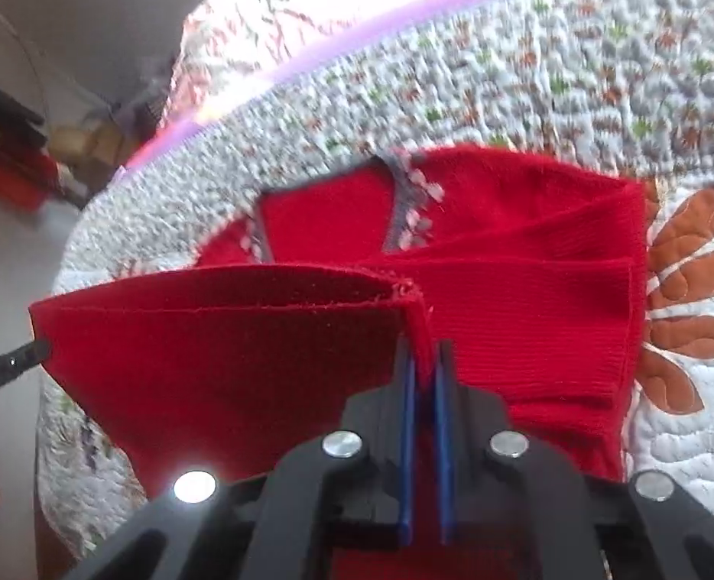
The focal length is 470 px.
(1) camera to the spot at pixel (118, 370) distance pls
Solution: 27.2 centimetres
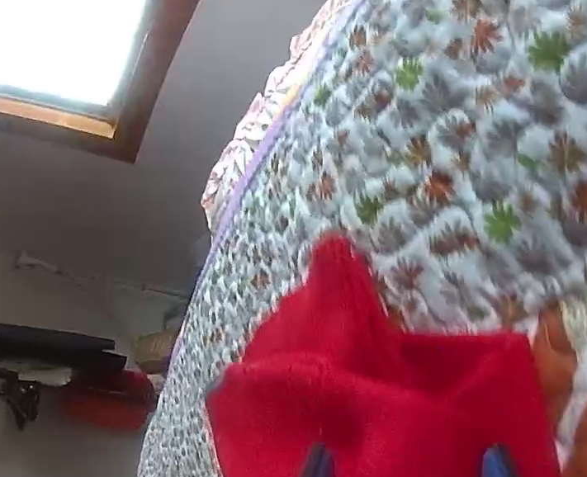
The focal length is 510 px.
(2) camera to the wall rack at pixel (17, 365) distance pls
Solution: 197.0 centimetres
